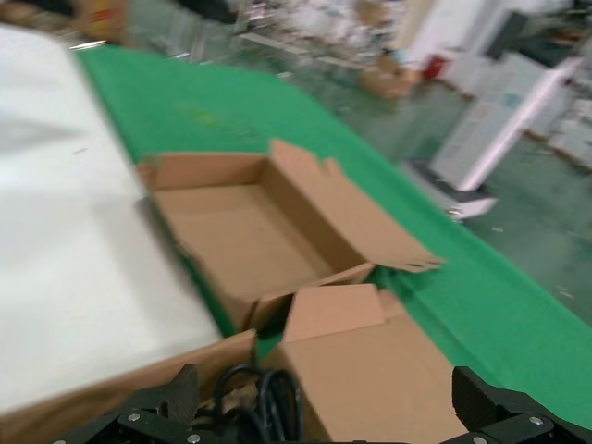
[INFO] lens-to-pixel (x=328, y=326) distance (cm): 37.3
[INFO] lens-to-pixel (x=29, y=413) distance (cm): 20.1
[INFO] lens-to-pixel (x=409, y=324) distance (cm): 45.7
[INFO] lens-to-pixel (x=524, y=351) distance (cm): 51.1
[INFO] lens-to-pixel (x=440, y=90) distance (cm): 673.0
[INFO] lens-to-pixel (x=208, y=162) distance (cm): 49.8
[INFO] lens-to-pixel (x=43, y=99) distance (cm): 55.0
